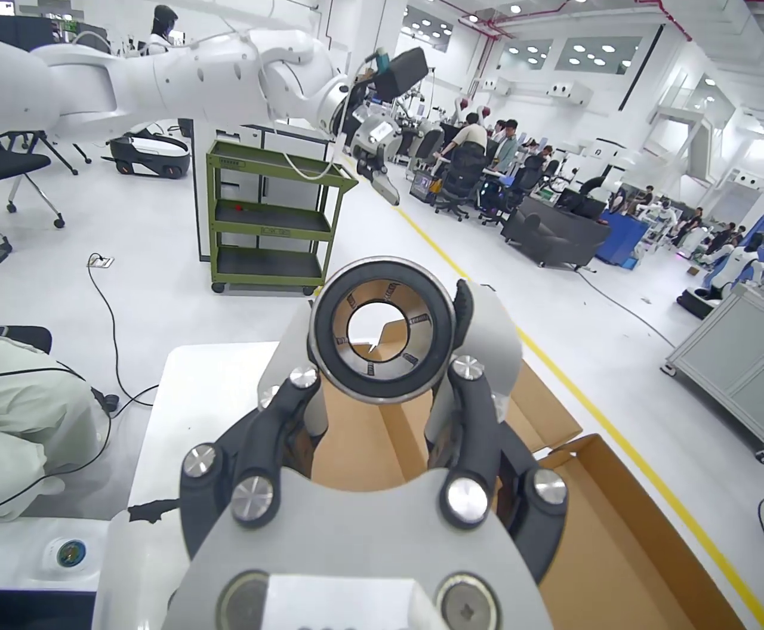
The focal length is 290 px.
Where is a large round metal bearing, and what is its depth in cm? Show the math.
Position in the image: (399, 283)
Edges: (370, 402), (394, 258)
Size in the image = sqrt((394 - 370)**2 + (402 - 258)**2) = 146 px
Physical size ~ 5.0 cm
Depth = focal length * physical size / size in the image = 290 * 5.0 / 146 = 9.9 cm
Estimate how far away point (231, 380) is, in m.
0.57
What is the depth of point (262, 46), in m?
0.35
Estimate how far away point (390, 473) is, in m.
0.49
